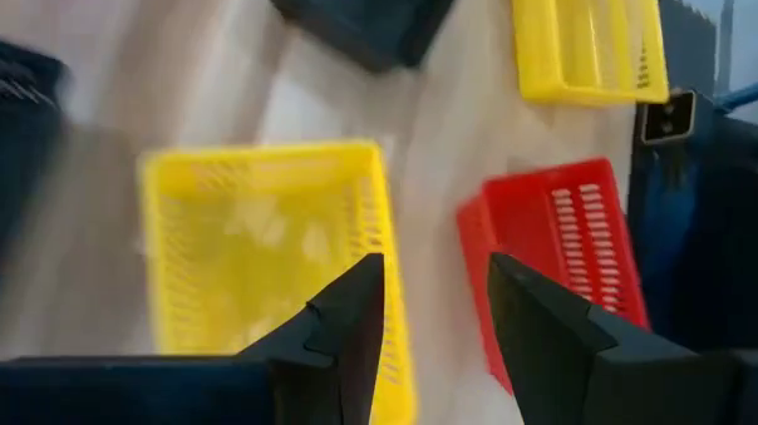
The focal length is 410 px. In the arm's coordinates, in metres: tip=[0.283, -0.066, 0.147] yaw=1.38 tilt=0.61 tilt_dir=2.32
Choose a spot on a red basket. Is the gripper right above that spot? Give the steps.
Red basket: at (542, 216)
Where the gripper would land: (322, 265)
Offset right in the image ≈ 0.180 m
Offset up in the image ≈ 0.039 m
Image right, in the arm's axes = (cos(yaw), sin(yaw)) = (cos(1.38), sin(1.38)) = (0.190, 0.982)
Image up, in the arm's axes = (-sin(yaw), cos(yaw)) = (-0.982, 0.190)
Move = offset right × image right + offset up × image up = 0.180 × (0.190, 0.982) + 0.039 × (-0.982, 0.190) = (-0.004, 0.184) m
New position = tip + move = (0.283, -0.066) + (-0.004, 0.184) = (0.279, 0.118) m
Length of the move = √((-0.004)² + 0.184²) = 0.184 m
Lined up (within 0.02 m)? 0.184 ≥ 0.02, so no
